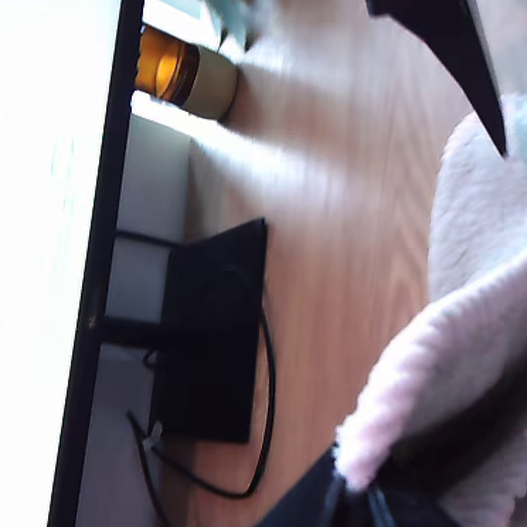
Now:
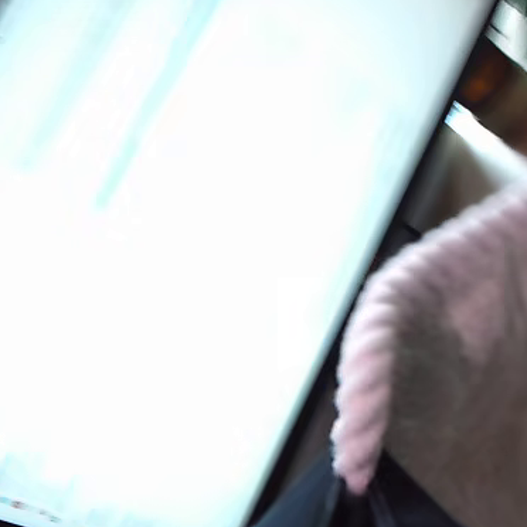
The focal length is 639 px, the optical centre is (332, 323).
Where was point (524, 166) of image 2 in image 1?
[248, 144]
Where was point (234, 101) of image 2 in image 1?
out of view
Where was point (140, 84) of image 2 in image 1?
out of view
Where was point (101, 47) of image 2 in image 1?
out of view
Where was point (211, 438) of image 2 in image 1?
out of view
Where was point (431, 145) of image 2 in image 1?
[115, 153]
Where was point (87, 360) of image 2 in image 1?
out of view
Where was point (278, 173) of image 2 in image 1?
out of view
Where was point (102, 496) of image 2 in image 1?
out of view
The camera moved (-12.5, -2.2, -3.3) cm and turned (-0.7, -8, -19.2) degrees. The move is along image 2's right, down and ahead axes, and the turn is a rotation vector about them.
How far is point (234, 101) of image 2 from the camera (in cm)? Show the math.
In image 1: out of view, so can't triangulate
Depth by eye ≈ 45.2 cm
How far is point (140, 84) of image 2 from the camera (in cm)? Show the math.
In image 1: out of view, so can't triangulate
Depth by eye ≈ 42.5 cm
